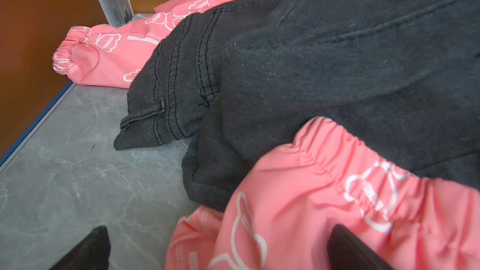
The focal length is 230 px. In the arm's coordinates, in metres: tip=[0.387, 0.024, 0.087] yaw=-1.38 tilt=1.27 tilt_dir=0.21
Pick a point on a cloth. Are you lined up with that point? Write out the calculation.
Cloth: at (411, 56)
Going straight down, the gripper lands at: (221, 246)
Error right in the image ≈ 0.102 m
Error up in the image ≈ 0.069 m
Image right, in the arm's axes = (cos(yaw), sin(yaw)) = (cos(-1.38), sin(-1.38)) = (0.190, -0.982)
Image up, in the arm's axes = (-sin(yaw), cos(yaw)) = (0.982, 0.190)
Move = error right × image right + error up × image up = 0.102 × (0.190, -0.982) + 0.069 × (0.982, 0.190) = (0.087, -0.087) m
Goal = tip + move = (0.387, 0.024) + (0.087, -0.087) = (0.474, -0.063) m
Length of the move = √(0.087² + (-0.087)²) = 0.123 m
Lined up (within 0.02 m)? 0.123 ≥ 0.02, so no
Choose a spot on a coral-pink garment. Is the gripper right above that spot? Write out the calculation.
Coral-pink garment: at (247, 262)
Going straight down, the gripper lands at: (221, 246)
Error right in the image ≈ 0.011 m
Error up in the image ≈ -0.006 m
Image right, in the arm's axes = (cos(yaw), sin(yaw)) = (cos(-1.38), sin(-1.38)) = (0.190, -0.982)
Image up, in the arm's axes = (-sin(yaw), cos(yaw)) = (0.982, 0.190)
Move = error right × image right + error up × image up = 0.011 × (0.190, -0.982) + (-0.006) × (0.982, 0.190) = (-0.004, -0.012) m
Goal = tip + move = (0.387, 0.024) + (-0.004, -0.012) = (0.383, 0.012) m
Length of the move = √((-0.004)² + (-0.012)²) = 0.013 m
Lined up (within 0.02 m)? 0.013 < 0.02, so yes
